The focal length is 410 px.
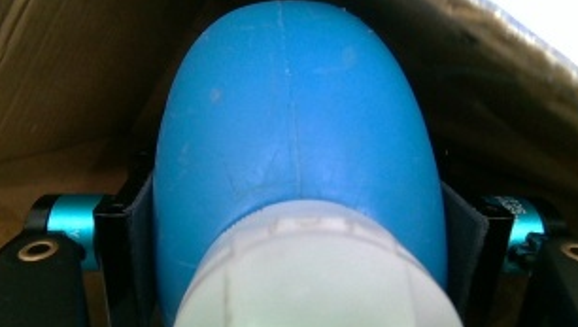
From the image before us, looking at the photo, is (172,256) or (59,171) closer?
(172,256)

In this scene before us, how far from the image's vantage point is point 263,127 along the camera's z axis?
0.081 metres

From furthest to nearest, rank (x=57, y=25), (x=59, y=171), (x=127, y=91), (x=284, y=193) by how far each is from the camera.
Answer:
(x=127, y=91) → (x=59, y=171) → (x=57, y=25) → (x=284, y=193)

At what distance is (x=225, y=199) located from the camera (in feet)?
0.256

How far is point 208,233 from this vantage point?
0.078 metres

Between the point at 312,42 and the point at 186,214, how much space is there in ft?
0.148

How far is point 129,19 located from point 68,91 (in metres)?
0.033

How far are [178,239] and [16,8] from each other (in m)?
0.061

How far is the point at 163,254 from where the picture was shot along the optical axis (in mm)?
84

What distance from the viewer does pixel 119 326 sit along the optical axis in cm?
8.2

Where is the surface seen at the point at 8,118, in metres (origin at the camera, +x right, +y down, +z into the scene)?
(-0.076, -0.012, 0.103)

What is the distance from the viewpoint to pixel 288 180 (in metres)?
0.077

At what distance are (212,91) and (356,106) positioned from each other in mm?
30

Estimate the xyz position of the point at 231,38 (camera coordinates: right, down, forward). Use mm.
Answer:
(-13, -28, 92)

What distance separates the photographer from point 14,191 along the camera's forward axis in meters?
0.110

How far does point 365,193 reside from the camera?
79 mm

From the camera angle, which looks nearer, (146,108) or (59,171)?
(59,171)

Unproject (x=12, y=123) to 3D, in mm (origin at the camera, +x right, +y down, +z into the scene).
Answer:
(-77, -11, 107)

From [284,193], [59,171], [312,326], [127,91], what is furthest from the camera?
[127,91]

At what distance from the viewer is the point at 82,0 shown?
105 millimetres

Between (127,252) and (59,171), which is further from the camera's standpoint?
(59,171)

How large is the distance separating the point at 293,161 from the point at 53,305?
0.153 ft

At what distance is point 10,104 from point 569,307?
0.126m
